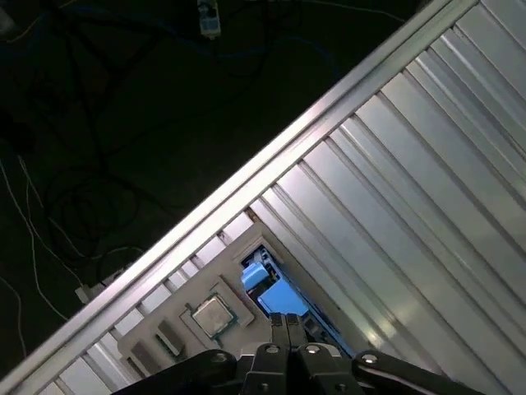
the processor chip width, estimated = 0.03 metres
